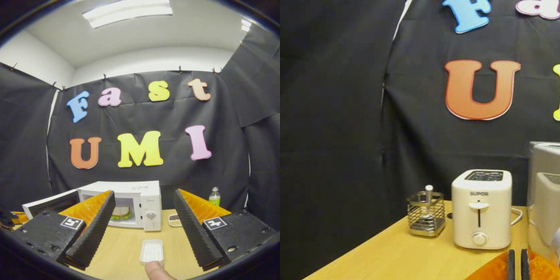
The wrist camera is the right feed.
Of the two, the spot at <384, 34> and the table at <377, 276>, which is closest to the camera?
table at <377, 276>

What's the z-distance of the spot at <438, 178> from the camera, in inches? A rough figure will do. Digits only.
36

Which one is deeper in the image, the spot at <468, 109> or the spot at <415, 279>?
spot at <468, 109>

Give the depth of the spot at <455, 50> relative to the camera. Report lengths in inches. A rough figure will do. Digits only.
37

what is distance of the spot at <403, 165> to the camera
Report lengths in inches. A rough figure will do. Digits only.
37

Distance from the table at <377, 276> to the spot at <384, 34>, in inches? A rough figure will do. Digits only.
40

If I'm looking through this camera, how far away is the spot at <403, 187>, in inches? A rough figure will do. Digits only.
38

